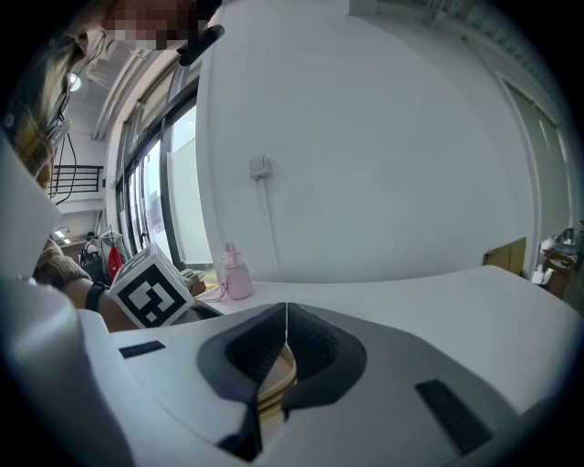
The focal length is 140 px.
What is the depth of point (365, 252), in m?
0.50
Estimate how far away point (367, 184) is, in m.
0.47
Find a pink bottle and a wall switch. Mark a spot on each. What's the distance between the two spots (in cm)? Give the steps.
Pink bottle: at (238, 279), depth ≈ 44.6 cm
Wall switch: at (258, 164), depth ≈ 53.7 cm
Difference in the image plane ≈ 45.1 cm
Depth difference = 53.7 - 44.6 = 9.1 cm
Distance = √(difference in the image plane² + depth difference²) = √(45.1² + 9.1²) = 46.0 cm
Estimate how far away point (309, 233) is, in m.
0.55
